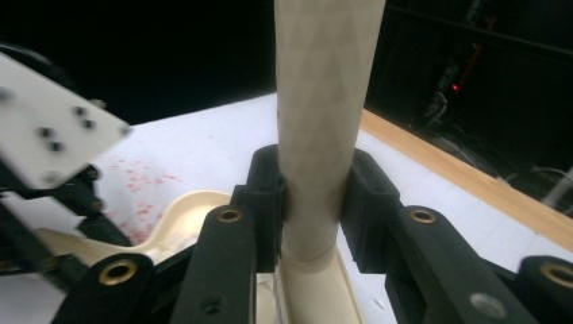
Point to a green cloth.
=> No green cloth in this image.
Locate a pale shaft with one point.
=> (318,135)
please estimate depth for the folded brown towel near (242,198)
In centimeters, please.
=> Can't see any folded brown towel.
